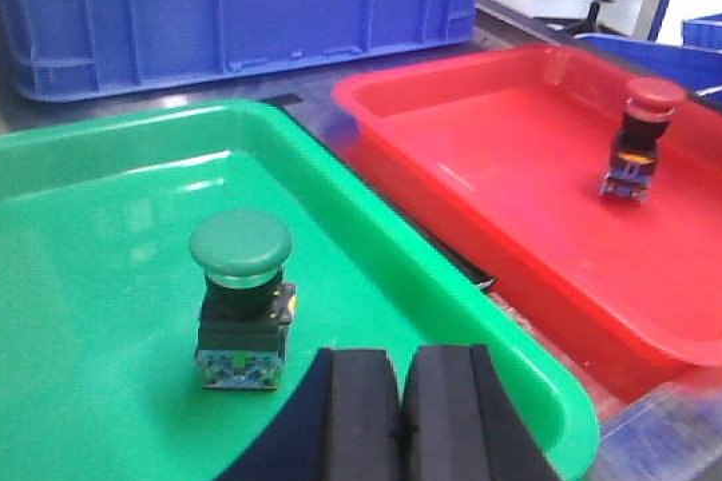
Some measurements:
Q: narrower than 8cm, the green button?
a: No
b: Yes
A: b
Q: What is the depth value of the green button?
a: 41.0cm
b: 25.1cm
A: b
Q: Determine the distance from the blue crate at pixel (108, 14) to the green button at pixel (242, 246).
a: 56.3cm
b: 30.7cm
c: 103.3cm
A: b
